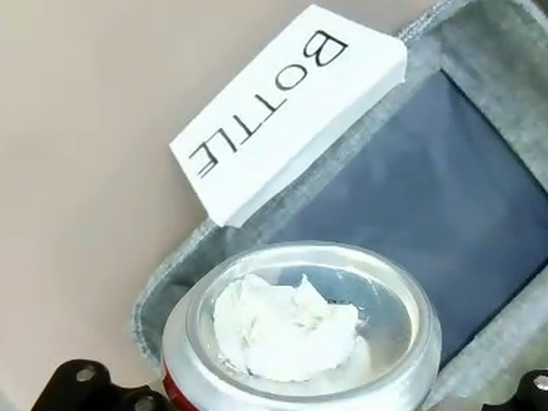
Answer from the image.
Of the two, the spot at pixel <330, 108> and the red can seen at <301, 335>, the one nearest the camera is the red can seen at <301, 335>.
